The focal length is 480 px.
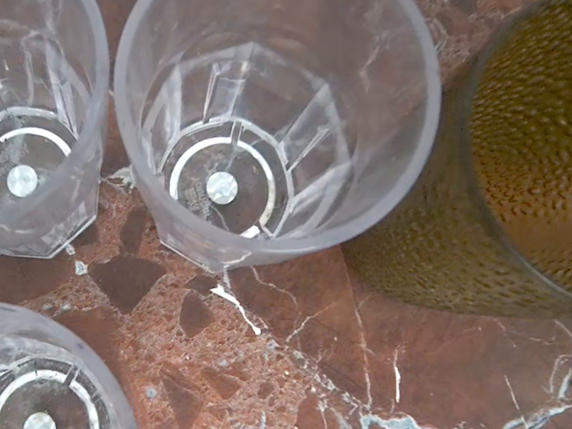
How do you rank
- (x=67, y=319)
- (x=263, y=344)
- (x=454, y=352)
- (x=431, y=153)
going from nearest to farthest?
(x=431, y=153) → (x=67, y=319) → (x=263, y=344) → (x=454, y=352)

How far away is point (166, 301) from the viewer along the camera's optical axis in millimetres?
201

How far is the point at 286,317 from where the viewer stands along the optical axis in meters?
0.214

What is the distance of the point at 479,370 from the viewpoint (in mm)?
232

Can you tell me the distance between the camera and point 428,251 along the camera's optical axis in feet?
0.533

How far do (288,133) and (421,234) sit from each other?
0.256 ft

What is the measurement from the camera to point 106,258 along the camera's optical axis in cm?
19.8

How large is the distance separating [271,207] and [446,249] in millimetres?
86

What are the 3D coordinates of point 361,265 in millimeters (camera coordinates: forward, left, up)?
(215, -28, -21)

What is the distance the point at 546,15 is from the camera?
0.158 meters

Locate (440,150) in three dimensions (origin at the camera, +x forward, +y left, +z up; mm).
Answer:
(145, -36, 14)

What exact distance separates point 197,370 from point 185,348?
0.033 feet

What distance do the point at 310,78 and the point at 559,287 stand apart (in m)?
0.097

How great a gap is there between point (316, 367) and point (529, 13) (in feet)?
0.424

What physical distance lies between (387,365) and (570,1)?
128 millimetres

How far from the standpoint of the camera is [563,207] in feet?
0.686

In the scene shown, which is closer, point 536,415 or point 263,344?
point 263,344

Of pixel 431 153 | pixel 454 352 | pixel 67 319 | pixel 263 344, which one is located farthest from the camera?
pixel 454 352

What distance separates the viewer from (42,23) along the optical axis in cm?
14.8

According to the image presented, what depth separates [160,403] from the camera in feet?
0.621

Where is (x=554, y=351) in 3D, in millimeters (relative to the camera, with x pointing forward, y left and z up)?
(243, -107, -57)
